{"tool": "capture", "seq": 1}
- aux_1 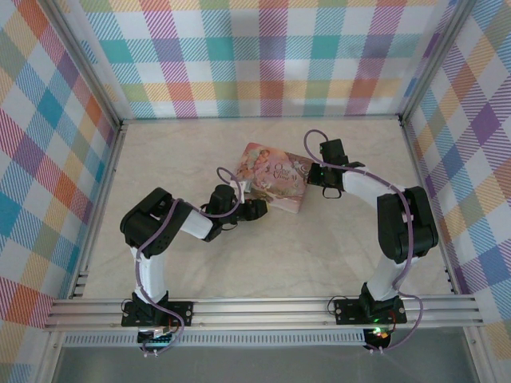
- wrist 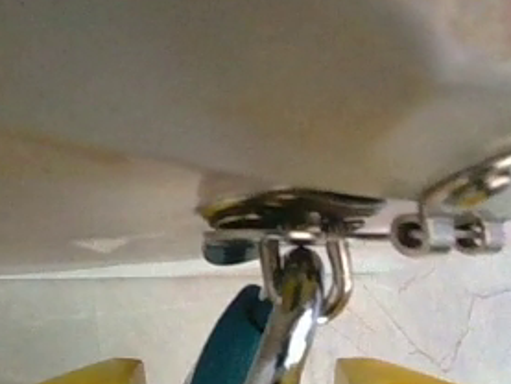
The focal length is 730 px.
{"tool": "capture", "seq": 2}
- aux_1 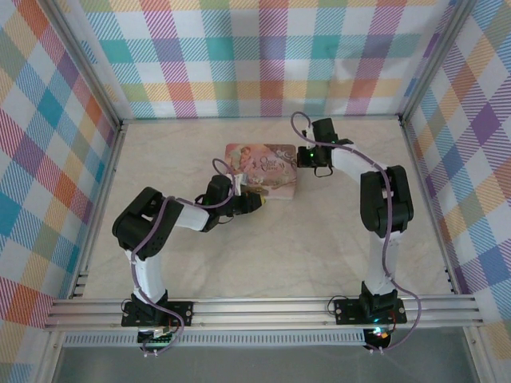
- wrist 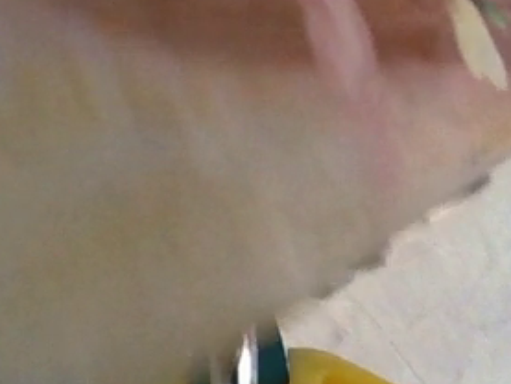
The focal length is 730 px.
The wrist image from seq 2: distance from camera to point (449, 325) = 232 millimeters
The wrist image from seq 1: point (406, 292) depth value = 197 millimeters
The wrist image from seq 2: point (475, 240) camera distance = 260 millimeters
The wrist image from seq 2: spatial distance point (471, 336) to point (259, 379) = 180 millimeters
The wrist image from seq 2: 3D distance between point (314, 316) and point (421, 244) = 64 millimeters
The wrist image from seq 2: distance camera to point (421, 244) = 227 millimeters
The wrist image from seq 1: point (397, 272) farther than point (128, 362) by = 108 millimeters
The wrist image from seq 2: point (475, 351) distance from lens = 243 millimeters
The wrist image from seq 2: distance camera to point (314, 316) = 177 millimeters
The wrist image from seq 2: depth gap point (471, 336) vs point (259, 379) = 164 millimeters
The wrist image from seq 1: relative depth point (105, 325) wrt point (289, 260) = 35 millimeters
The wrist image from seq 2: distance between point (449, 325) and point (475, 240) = 41 millimeters
